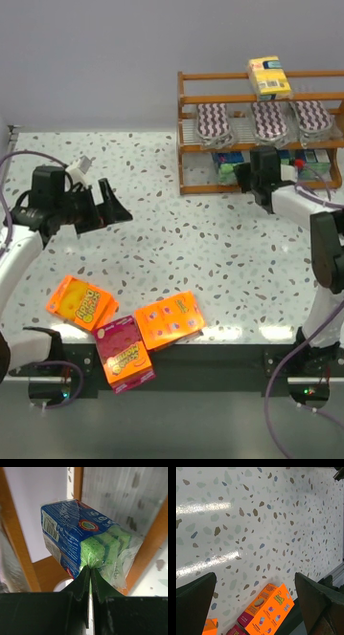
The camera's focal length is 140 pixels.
[request] Depth of the blue-and-green sponge pack near (85,542) from the viewer?
[a] 8 centimetres [b] 13 centimetres [c] 4 centimetres
[reply] b
[request] Quick one: depth of the surface at (123,491)?
[a] 19 centimetres [b] 30 centimetres [c] 13 centimetres [d] 46 centimetres
[reply] a
[request] delta depth the surface at (36,478) vs the surface at (89,546)?
[a] 19 centimetres [b] 14 centimetres [c] 27 centimetres
[reply] a
[request] From where this photo was taken, how far away is the surface at (158,515)?
[a] 14 centimetres [b] 58 centimetres [c] 28 centimetres
[reply] a
